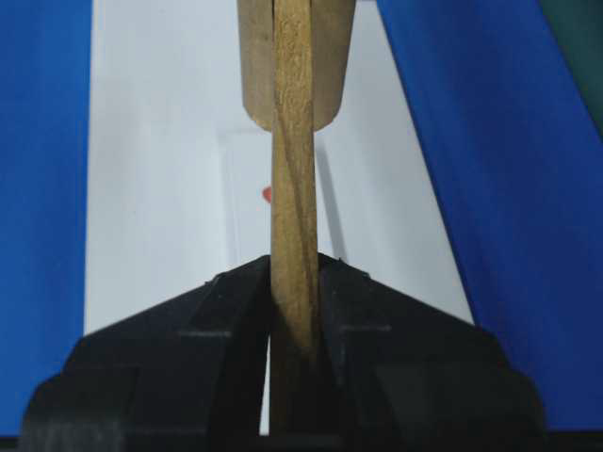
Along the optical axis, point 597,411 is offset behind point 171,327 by 25.7 centimetres.
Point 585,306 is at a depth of 37.7 centimetres.
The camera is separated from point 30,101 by 39.4 centimetres.
